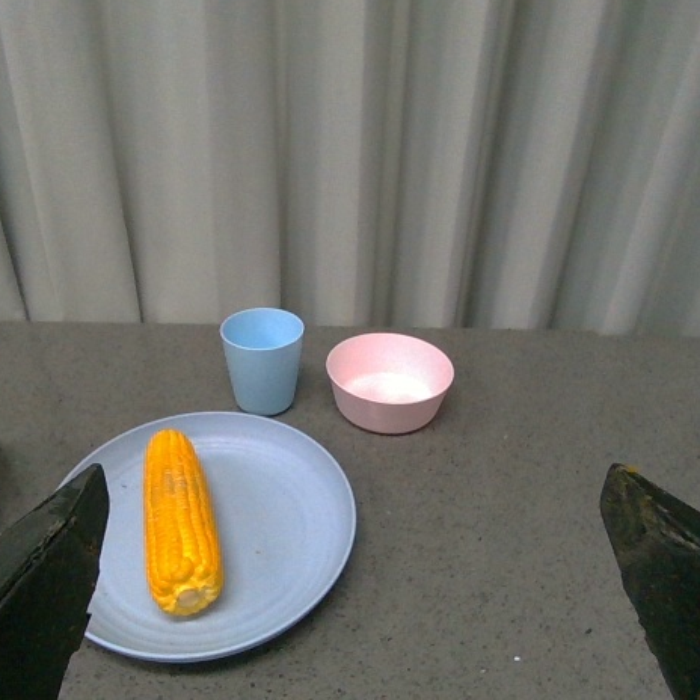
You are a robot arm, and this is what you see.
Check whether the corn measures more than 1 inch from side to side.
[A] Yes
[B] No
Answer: A
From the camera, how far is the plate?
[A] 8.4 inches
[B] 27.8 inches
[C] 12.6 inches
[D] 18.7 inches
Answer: D
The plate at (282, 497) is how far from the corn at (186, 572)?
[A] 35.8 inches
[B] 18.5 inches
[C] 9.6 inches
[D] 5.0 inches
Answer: D
